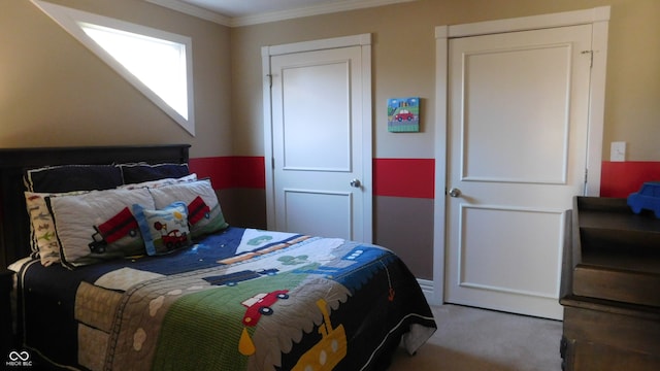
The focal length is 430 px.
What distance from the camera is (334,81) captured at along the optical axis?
359cm

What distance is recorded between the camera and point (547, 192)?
117 inches

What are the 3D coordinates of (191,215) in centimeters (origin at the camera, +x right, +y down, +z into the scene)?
(-90, 20, 276)

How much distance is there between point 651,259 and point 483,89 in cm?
204

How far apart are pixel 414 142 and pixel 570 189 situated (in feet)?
3.73

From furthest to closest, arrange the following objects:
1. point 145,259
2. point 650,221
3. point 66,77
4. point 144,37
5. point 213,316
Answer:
1. point 144,37
2. point 66,77
3. point 145,259
4. point 650,221
5. point 213,316

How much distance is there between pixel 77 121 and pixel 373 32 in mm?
2244

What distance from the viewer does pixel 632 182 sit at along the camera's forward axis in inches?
107

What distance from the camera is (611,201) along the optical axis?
2344mm

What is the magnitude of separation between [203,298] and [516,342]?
6.74 feet

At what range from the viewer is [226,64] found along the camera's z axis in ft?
13.1

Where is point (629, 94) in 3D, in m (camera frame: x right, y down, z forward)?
(1.89, -0.58, 2.70)

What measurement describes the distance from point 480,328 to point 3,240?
2.98 m

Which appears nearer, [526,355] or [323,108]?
[526,355]

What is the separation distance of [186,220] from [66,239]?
653mm

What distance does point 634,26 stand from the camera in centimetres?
265

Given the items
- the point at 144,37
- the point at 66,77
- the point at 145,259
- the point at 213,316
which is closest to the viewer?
the point at 213,316

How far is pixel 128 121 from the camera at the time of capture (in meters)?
3.10

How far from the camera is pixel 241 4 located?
11.6 feet

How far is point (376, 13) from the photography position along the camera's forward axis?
3.38 meters

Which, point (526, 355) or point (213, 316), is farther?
point (526, 355)

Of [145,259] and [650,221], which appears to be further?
[145,259]

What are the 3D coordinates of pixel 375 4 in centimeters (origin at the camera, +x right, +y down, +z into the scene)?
(36, -143, 337)
